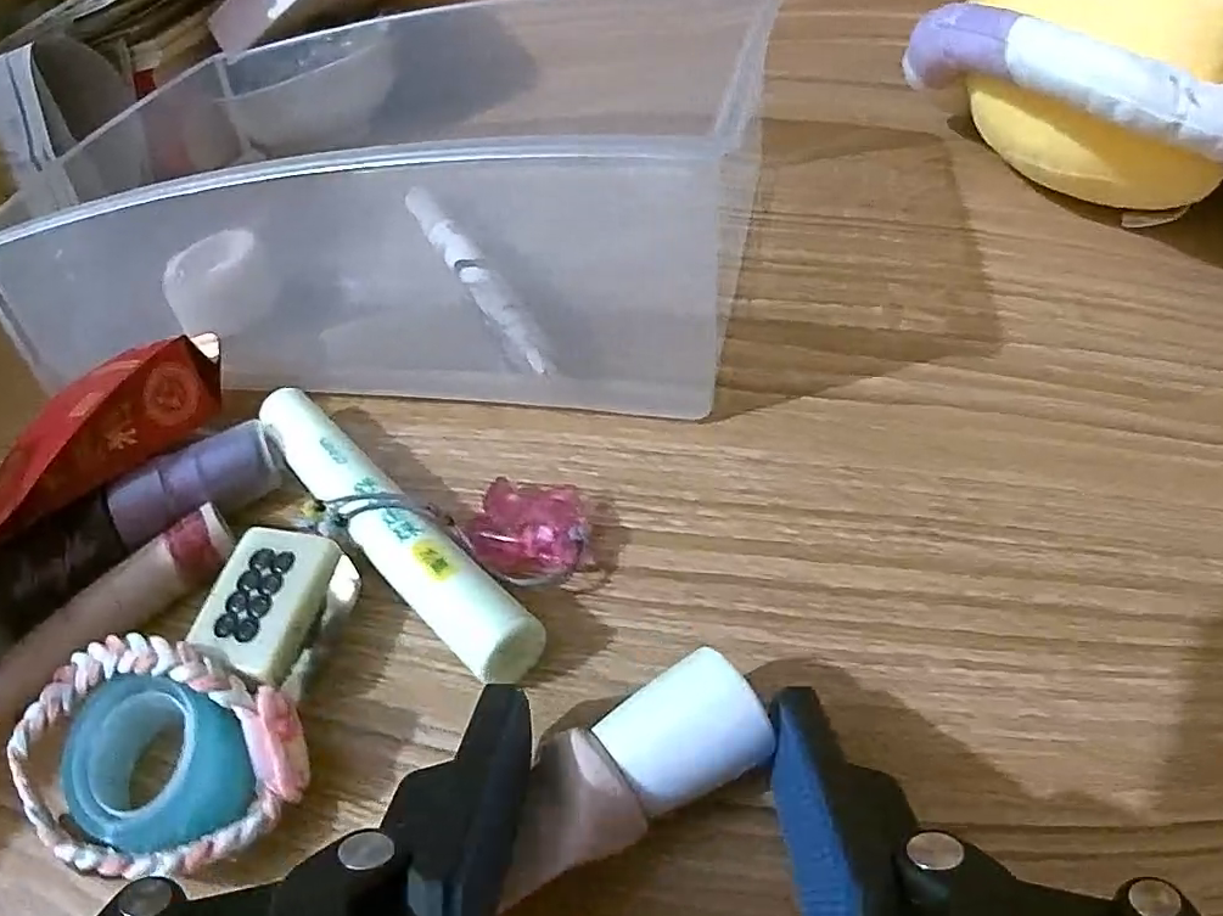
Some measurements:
(1) From this camera angle, which side of the white-capped tube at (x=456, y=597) should you search to find the white cap at (x=693, y=729): left or right?
Solution: right
(2) If the white cap at (x=693, y=729) drifted to the left in the image, would it gain clearance from the white-capped tube?
Solution: no
